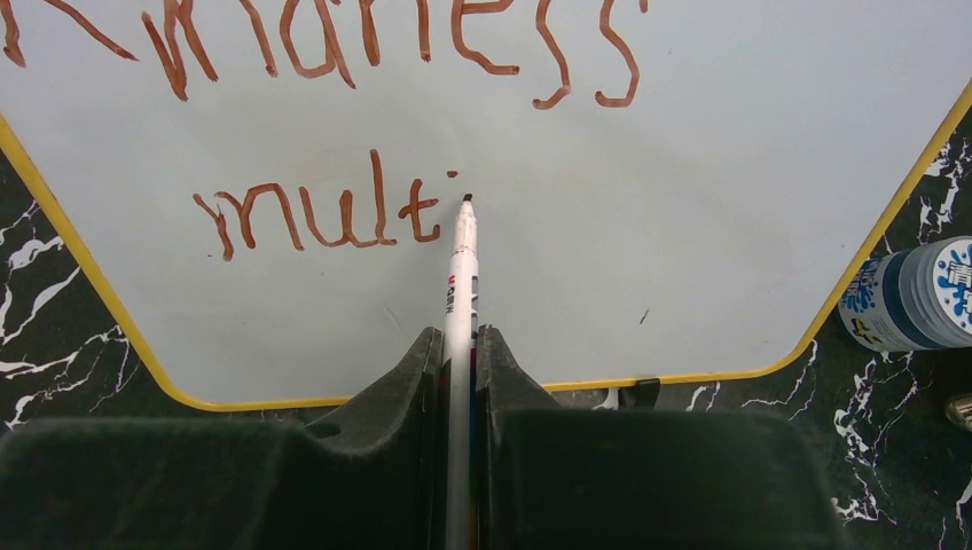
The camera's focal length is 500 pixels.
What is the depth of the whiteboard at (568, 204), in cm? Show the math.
Real span ≈ 34.4 cm
Edges: (41, 204), (887, 204)
Span in the image = 887 - 41 = 846 px
Distance = focal length · real span / span in the image = 500 · 34.4 / 846 = 20.3 cm
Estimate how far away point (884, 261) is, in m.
0.316
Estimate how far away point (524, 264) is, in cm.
22.2
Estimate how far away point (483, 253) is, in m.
0.217
